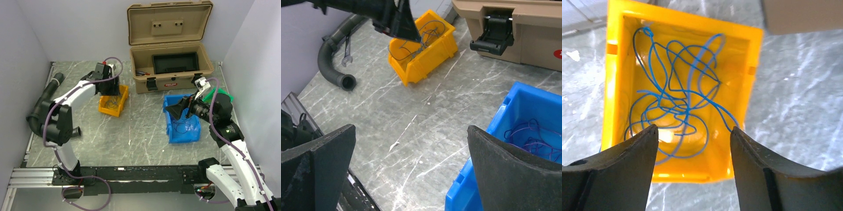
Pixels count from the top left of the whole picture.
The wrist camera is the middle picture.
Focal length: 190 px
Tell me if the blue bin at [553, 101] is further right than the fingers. yes
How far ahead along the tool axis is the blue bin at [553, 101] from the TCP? 9.2 centimeters
